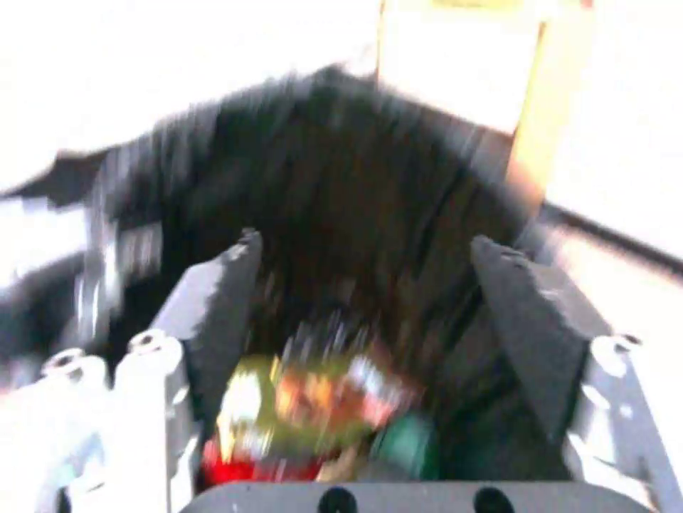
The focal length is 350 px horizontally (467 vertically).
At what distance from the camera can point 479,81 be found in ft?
2.358

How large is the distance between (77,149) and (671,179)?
120.6 cm

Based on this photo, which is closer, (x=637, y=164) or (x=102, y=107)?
(x=102, y=107)

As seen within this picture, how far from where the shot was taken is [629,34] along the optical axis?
78.5 centimetres

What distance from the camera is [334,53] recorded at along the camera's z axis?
76.0 cm

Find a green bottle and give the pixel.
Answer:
[407, 443]

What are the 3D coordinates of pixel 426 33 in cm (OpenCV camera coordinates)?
(18.9, -37.8, 77.1)

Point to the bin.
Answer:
(341, 164)

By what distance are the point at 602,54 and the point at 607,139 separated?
154 mm

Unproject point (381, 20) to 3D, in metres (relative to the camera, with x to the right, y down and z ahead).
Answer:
(0.097, -0.436, 0.842)

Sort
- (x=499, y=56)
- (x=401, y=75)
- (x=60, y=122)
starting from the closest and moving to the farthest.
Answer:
1. (x=60, y=122)
2. (x=499, y=56)
3. (x=401, y=75)

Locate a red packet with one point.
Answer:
(245, 470)

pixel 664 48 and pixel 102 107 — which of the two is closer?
pixel 102 107

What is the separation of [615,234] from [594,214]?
61 mm

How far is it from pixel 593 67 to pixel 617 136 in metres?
0.141

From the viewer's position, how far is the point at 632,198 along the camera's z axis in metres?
0.860

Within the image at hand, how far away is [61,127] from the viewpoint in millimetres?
504

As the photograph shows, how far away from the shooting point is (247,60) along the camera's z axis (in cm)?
68.2

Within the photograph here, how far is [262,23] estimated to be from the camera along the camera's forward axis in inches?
26.63

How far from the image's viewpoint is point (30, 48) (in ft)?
1.512

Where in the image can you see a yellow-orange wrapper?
(306, 399)
